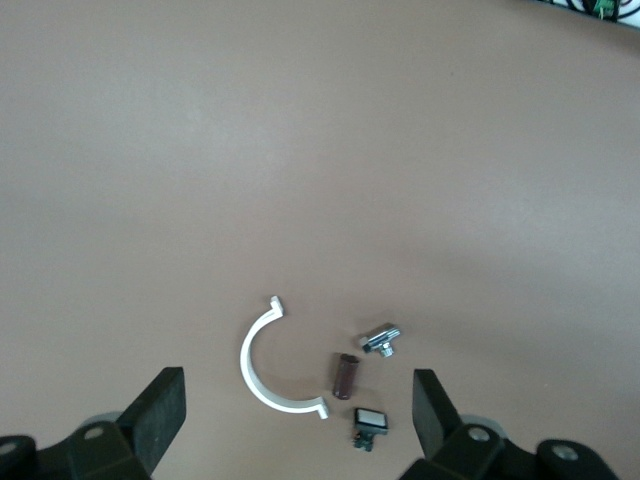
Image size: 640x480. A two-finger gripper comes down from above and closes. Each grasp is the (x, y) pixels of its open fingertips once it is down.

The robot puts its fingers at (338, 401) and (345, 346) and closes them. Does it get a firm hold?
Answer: Yes

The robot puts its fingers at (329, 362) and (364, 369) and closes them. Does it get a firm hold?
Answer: Yes

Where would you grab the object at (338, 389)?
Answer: [[329, 371], [360, 377]]

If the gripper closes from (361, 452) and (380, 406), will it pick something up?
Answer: Yes

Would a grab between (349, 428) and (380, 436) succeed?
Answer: Yes

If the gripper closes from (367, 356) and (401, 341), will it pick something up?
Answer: Yes

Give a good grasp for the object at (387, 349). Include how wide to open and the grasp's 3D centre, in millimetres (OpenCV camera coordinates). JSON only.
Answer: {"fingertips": [[374, 324], [388, 358]], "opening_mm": 58, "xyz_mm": [88, 147, 584]}

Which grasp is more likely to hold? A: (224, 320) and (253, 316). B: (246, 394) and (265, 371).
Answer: B

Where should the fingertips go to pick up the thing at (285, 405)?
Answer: [[242, 380], [261, 372]]

